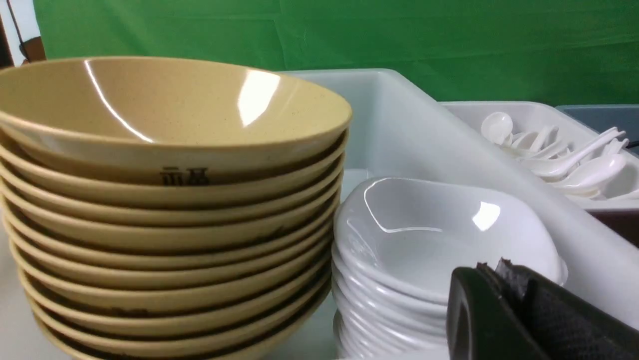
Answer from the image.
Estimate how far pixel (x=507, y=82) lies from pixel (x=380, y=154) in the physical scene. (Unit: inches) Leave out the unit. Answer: 9.9
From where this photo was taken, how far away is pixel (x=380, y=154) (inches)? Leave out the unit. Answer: 25.3
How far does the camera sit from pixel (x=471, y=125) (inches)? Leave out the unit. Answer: 27.5
